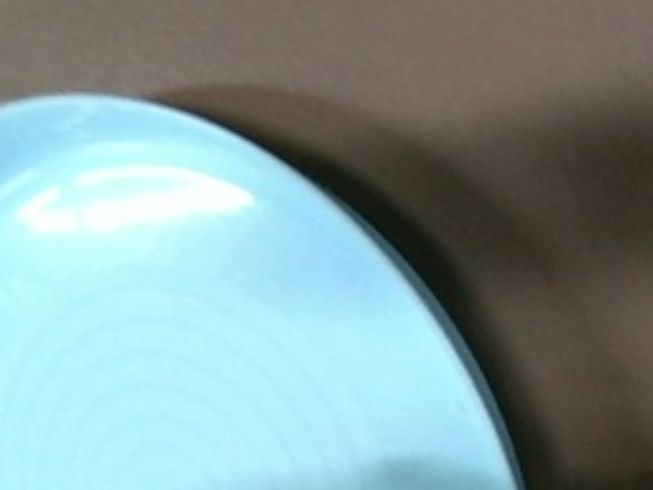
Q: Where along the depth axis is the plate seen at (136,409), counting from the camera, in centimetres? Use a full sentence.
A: The camera is separated from the plate seen at (136,409) by 23.1 cm.
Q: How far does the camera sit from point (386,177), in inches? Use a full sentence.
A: The z-distance from the camera to point (386,177) is 7.5 in.
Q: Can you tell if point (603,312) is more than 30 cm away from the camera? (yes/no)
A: No
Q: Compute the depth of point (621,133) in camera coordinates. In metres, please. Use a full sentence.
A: The distance between the lens and point (621,133) is 0.165 m.
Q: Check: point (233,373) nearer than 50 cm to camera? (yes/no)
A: Yes
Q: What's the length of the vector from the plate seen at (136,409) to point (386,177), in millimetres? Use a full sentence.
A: The distance from the plate seen at (136,409) to point (386,177) is 82 mm.
